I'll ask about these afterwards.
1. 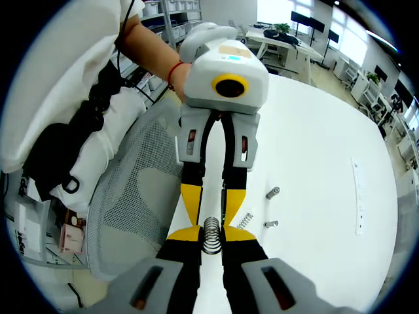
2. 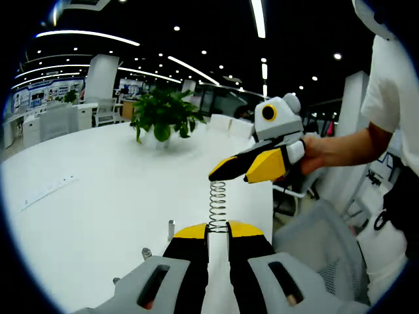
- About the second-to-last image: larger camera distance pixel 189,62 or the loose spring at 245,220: loose spring at 245,220
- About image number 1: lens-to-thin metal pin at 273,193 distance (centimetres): 27.3
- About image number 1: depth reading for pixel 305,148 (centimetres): 36.9
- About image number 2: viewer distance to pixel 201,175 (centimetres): 52.3
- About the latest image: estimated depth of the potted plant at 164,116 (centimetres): 53.8
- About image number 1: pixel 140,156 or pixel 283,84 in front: pixel 140,156
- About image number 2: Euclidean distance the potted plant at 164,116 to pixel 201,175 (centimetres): 29.4
